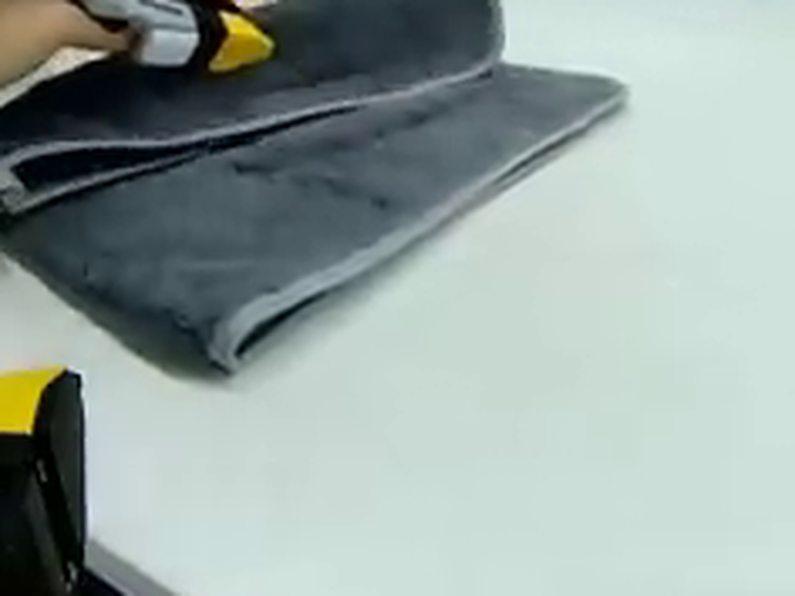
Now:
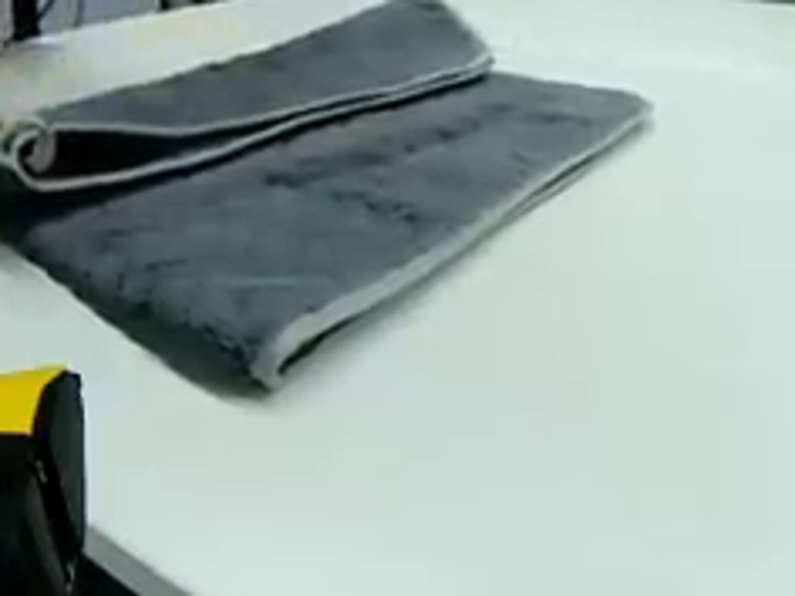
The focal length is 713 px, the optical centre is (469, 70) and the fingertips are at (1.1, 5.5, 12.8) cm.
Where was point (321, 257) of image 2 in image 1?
[285, 240]
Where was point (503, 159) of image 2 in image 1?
[475, 142]
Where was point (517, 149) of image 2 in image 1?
[489, 132]
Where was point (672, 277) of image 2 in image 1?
[644, 254]
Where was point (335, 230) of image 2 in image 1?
[300, 214]
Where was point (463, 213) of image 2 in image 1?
[432, 195]
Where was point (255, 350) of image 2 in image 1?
[212, 330]
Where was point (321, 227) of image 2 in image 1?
[286, 211]
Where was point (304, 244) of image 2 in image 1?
[268, 227]
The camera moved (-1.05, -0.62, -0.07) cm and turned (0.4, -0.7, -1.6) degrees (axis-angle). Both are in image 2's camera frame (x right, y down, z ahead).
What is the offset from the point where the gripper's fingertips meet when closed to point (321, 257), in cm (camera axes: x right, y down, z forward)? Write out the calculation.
Same point in image 1: (285, 240)
Lens distortion: small
Corrected for the turn = (285, 240) rotated by (-0.4, 0.7, 1.6) degrees = (289, 240)
Disparity in x = 289 - 321 = -32 px
Pixels from centre = 289 - 469 = -180 px
Depth = (focal length * move right - pixels from centre * move ahead) / disparity = (713 * (-1.05) - (-180) * (-0.07)) / (-32) = (-748.65 - 12.6) / (-32) = -761.25 / (-32) = 23.8 cm
Right of the camera ≈ -5.1 cm
Down from the camera ≈ 6.5 cm
From the fingertips = (right, down, depth) - fingertips = (-5.1, 6.5, 23.8) - (1.1, 5.5, 12.8) = (-6.2, 1.0, 11.0) cm
Would the fingertips close on that exact spot? no
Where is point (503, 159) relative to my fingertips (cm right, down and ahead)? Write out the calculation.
Same point in image 1: (475, 142)
Lens distortion: small
Corrected for the turn = (475, 142) rotated by (-0.4, 0.7, 1.6) degrees = (482, 147)
Disparity in x = 482 - 503 = -21 px
Pixels from centre = 482 - 469 = 13 px
Depth = (focal length * move right - pixels from centre * move ahead) / disparity = (713 * (-1.05) - 13 * (-0.07)) / (-21) = (-748.65 - (-0.91)) / (-21) = -747.74 / (-21) = 35.6 cm
Right of the camera = (x - centre x) * depth / focal length = (503 - 469) * 35.6 / 713 = 1.7 cm
Down from the camera = (y - centre y) * depth / focal length = (159 - 70) * 35.6 / 713 = 4.4 cm
From the fingertips = (right, down, depth) - fingertips = (1.7, 4.4, 35.6) - (1.1, 5.5, 12.8) = (0.6, -1.1, 22.8) cm
Would the fingertips close on that exact spot? no
